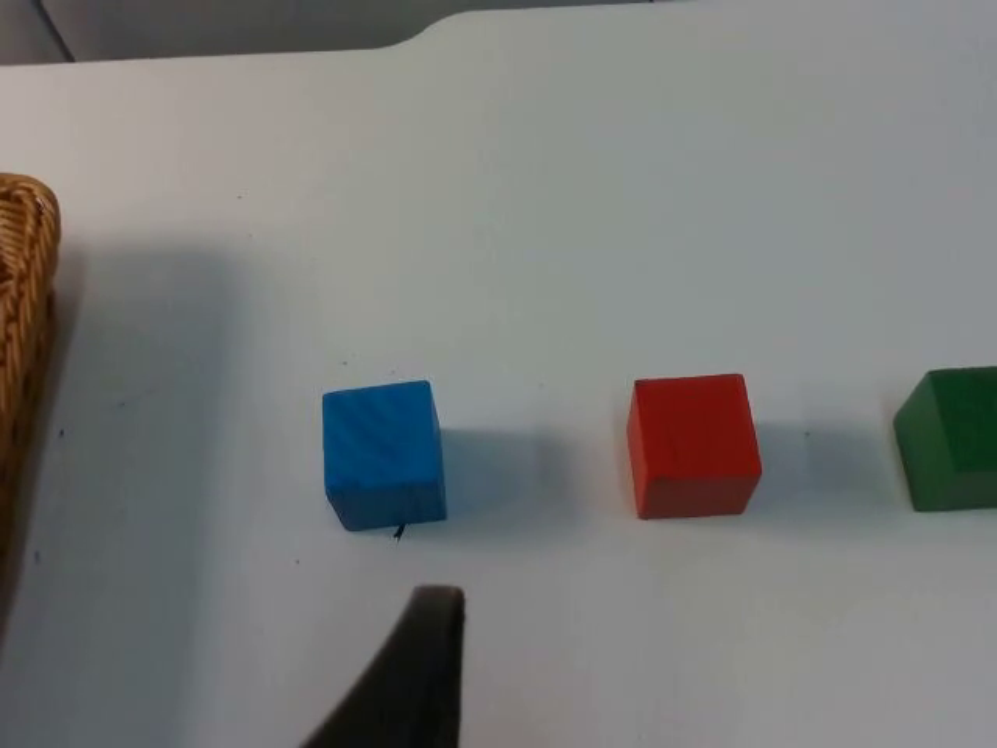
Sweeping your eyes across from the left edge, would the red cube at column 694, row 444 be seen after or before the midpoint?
after

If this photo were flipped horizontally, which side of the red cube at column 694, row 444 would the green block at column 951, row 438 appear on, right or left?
left

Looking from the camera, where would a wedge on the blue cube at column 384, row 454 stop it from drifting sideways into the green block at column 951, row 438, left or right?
right

